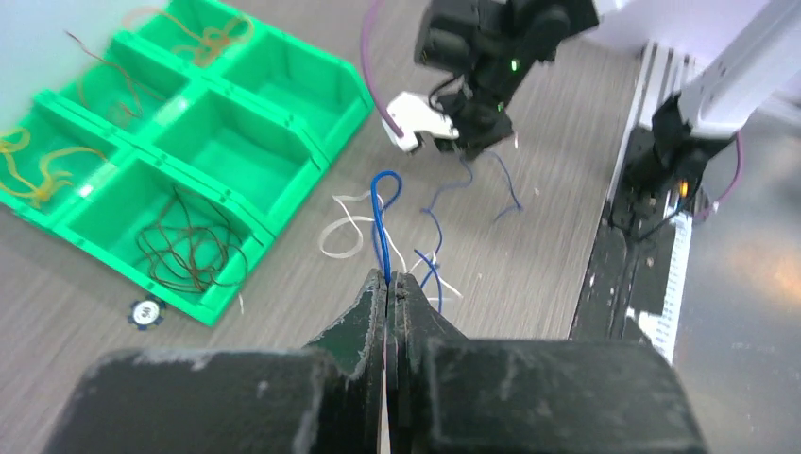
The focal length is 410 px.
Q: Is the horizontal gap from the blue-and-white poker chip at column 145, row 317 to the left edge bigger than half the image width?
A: no
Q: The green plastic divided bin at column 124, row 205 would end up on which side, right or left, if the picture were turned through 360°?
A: left
